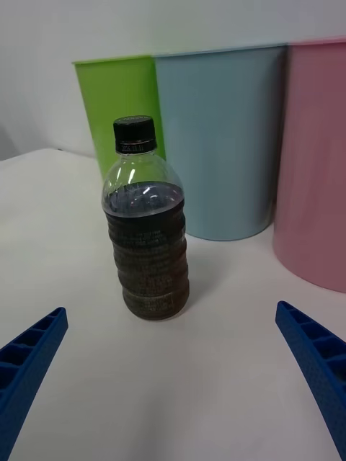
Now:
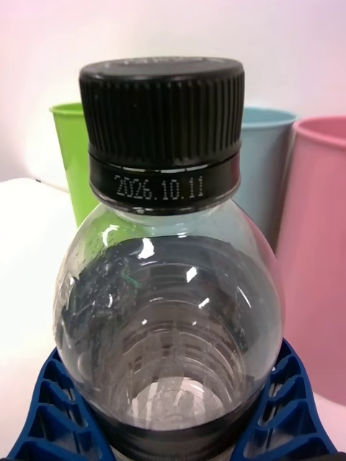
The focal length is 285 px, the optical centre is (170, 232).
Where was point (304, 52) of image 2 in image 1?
out of view
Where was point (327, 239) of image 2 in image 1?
[317, 135]
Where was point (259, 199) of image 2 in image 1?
[261, 119]
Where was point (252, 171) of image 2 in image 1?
[253, 90]
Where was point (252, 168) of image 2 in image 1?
[253, 88]
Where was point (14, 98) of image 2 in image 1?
[33, 69]
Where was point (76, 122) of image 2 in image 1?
[96, 69]
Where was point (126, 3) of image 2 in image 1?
out of view
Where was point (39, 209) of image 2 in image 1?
[64, 171]
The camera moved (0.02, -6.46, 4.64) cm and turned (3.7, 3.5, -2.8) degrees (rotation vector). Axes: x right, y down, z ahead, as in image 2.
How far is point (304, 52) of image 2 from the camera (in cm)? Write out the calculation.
In image 1: out of view, so can't triangulate
Depth by eye: about 29.5 cm
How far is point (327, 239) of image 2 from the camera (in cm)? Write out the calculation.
In image 1: (317, 135)
Lens distortion: small
With the camera's turn undone = (317, 135) rotated by (-3.7, -3.5, 2.8) degrees = (297, 164)
Shift in y = 164 - 239 = -75 px
Pixels from centre = 164 - 232 = -68 px
Depth = (focal length * move down - pixels from centre * move ahead) / shift = (285 * (-6.46) - (-68) * 4.64) / (-75) = (-1841.1 - (-315.52)) / (-75) = -1525.58 / (-75) = 20.3 cm
